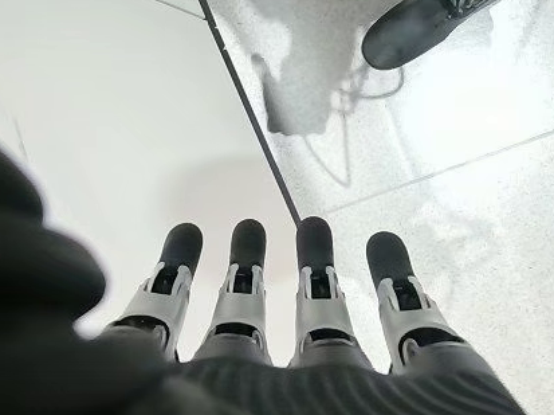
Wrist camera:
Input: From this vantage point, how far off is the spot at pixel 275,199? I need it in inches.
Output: about 20.1 inches
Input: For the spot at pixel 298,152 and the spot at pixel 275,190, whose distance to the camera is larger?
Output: the spot at pixel 298,152
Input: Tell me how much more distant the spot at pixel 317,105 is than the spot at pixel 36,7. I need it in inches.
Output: about 12.7 inches
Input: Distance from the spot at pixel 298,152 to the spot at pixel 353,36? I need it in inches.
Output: about 6.4 inches
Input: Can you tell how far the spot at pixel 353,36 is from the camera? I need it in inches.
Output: about 22.1 inches
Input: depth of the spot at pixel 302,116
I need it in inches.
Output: about 23.5 inches
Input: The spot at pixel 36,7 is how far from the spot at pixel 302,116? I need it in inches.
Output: about 14.9 inches
